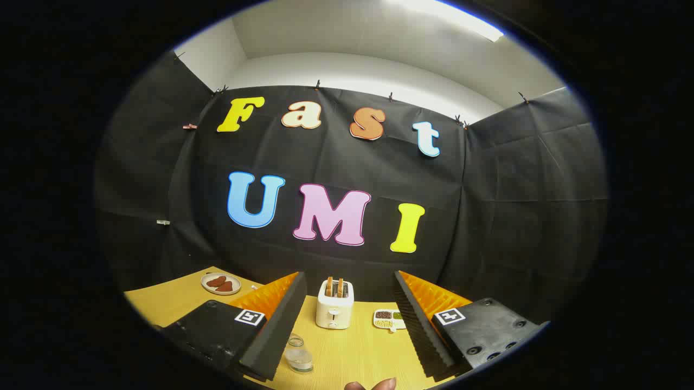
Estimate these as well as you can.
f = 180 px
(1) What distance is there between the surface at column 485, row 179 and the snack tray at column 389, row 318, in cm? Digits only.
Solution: 94.9
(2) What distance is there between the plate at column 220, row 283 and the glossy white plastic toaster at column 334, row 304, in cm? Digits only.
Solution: 56.5
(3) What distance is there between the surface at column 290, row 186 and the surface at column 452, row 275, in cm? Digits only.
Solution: 103.1
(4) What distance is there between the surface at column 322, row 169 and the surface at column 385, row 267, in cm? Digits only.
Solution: 63.9
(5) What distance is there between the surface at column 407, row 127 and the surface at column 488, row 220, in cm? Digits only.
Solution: 75.8
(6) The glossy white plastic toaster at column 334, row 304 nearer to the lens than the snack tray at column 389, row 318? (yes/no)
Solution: Yes.
